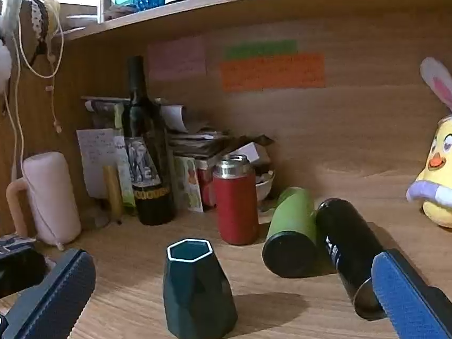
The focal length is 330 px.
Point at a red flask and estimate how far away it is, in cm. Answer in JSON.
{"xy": [234, 180], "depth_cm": 45.6}
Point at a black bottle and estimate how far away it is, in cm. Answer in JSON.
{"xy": [143, 120], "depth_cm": 53.4}
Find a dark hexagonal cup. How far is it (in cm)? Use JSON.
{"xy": [196, 288], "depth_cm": 28.1}
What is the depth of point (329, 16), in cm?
53.6
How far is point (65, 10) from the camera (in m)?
0.553
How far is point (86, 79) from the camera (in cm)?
63.9
